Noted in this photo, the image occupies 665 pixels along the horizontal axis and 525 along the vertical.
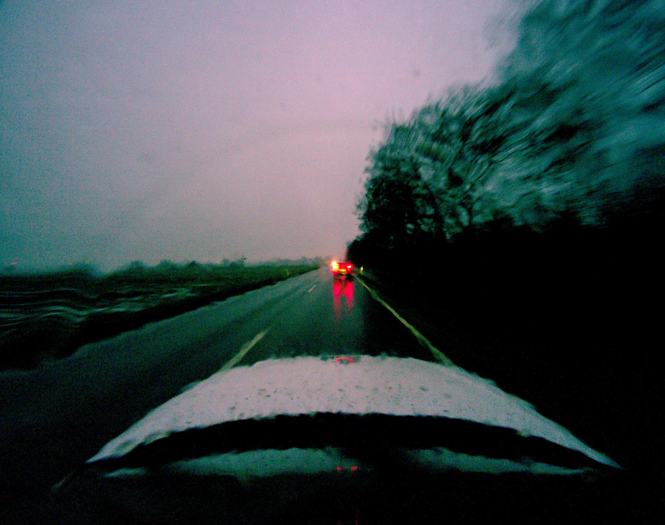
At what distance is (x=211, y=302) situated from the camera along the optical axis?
11850 mm

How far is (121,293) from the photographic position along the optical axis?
2611 centimetres

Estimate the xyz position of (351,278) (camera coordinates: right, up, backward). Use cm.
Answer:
(118, -144, -2134)

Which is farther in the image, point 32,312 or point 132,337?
point 32,312

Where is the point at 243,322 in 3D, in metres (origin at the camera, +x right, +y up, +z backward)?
(-2.45, -1.60, -6.53)

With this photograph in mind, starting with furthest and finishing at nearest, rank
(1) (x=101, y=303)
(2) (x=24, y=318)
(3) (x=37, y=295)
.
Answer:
1. (3) (x=37, y=295)
2. (1) (x=101, y=303)
3. (2) (x=24, y=318)

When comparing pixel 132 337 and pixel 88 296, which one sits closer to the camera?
pixel 132 337

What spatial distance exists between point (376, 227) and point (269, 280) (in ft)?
49.7

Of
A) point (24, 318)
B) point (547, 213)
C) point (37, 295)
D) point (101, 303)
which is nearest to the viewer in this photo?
point (547, 213)

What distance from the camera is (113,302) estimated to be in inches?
784

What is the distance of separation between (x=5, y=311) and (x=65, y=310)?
5.30 meters

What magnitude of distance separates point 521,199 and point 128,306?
24124 mm

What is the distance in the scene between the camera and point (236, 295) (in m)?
14.0

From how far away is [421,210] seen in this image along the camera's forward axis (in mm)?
19370

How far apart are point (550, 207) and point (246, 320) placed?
1119cm

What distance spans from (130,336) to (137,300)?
61.6ft

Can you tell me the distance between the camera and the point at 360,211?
73.8ft

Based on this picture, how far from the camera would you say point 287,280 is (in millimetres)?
28411

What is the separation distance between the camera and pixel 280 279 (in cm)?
2600

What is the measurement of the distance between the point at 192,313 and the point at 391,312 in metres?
6.76

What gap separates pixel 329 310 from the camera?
25.1 ft

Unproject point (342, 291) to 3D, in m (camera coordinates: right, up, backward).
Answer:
(0.43, -2.59, -21.21)
